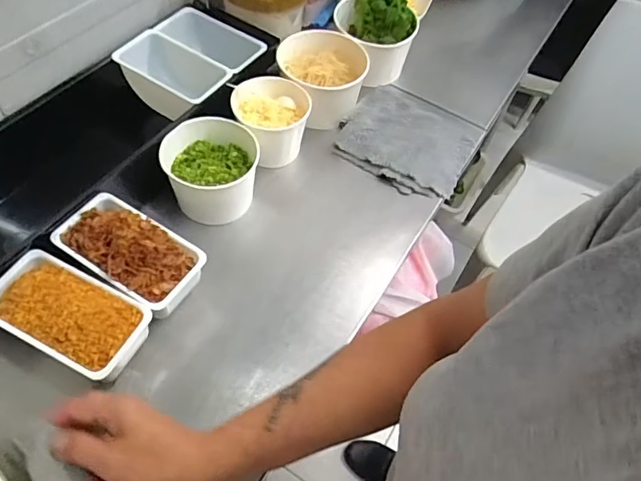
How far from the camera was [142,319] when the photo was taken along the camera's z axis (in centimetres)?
43.6

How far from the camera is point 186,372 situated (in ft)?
1.571

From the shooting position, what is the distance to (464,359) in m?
0.260

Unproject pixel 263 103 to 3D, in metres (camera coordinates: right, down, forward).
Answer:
(-0.073, -0.176, 0.622)

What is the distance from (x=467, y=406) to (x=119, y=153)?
598 mm

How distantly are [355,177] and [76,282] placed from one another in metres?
0.365

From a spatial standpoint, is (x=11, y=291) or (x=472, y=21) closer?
(x=11, y=291)

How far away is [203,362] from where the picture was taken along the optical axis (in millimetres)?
489

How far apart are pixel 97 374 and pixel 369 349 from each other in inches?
9.04

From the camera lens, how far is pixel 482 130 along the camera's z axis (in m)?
0.722

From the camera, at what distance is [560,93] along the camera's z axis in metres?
1.175

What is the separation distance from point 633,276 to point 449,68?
3.154 feet

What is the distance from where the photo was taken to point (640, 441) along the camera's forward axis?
18.6cm

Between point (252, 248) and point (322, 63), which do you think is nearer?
point (252, 248)

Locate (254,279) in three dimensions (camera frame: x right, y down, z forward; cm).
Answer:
(-7.5, 4.4, 55.1)

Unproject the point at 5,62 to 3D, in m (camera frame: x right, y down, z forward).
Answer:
(-0.338, -0.191, 0.519)

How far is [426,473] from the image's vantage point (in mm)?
259

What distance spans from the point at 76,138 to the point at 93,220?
22.8 centimetres

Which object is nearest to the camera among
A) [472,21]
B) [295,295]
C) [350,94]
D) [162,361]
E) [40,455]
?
[40,455]

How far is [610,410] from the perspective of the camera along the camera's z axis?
0.202 meters

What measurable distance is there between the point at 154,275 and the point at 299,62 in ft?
1.259

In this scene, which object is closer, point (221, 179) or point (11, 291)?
point (11, 291)

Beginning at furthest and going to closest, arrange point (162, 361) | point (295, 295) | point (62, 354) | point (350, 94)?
point (350, 94) → point (295, 295) → point (162, 361) → point (62, 354)
